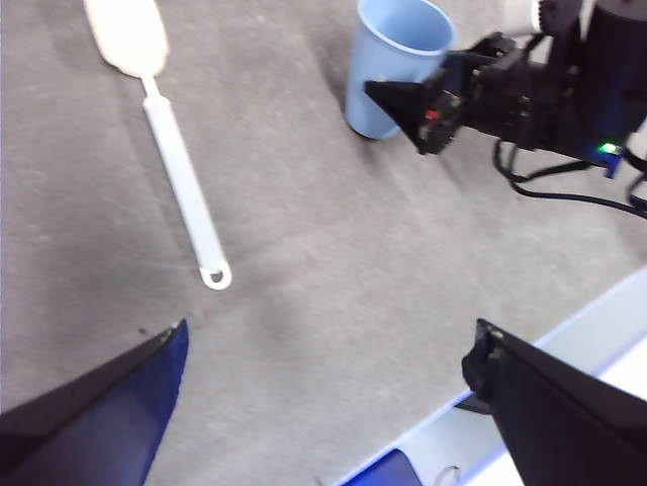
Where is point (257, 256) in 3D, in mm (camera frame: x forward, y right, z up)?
(368, -59, -10)

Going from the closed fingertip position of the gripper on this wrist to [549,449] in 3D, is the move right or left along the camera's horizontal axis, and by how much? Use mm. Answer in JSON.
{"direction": "right", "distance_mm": 46}

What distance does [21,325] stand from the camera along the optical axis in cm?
29.5

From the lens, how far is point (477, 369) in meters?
0.13

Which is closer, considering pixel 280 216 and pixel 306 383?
pixel 306 383

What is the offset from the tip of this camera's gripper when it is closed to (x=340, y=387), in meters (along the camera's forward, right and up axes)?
(0.213, 0.007, -0.081)

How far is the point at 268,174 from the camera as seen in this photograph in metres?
0.41

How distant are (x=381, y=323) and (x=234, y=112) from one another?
0.23 m

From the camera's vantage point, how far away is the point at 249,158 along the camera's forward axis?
1.332ft

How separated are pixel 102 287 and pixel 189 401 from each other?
0.10 m

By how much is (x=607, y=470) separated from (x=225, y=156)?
36.7 centimetres

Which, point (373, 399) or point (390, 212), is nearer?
point (373, 399)

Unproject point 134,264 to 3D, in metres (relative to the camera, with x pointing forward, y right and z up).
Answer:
(0.334, -0.142, -0.015)

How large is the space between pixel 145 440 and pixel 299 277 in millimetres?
266

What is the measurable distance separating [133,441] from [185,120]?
1.130 ft

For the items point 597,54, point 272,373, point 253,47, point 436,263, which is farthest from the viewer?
point 253,47

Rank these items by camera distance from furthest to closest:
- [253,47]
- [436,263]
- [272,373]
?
[253,47] > [436,263] > [272,373]

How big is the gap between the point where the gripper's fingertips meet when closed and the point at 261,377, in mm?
214

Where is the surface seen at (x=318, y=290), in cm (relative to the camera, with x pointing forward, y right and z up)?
(37.3, -1.0, -3.8)

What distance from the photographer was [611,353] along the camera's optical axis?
1.481 ft

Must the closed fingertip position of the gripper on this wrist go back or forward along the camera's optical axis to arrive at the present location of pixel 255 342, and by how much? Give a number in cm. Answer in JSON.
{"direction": "forward", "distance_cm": 20.5}

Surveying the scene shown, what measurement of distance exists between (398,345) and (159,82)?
0.31 meters

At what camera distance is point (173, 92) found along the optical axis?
1.343 ft

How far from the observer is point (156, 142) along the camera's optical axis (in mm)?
383

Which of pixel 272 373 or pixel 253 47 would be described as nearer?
pixel 272 373

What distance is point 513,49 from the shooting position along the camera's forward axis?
353 mm

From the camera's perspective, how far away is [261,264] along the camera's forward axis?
14.41 inches
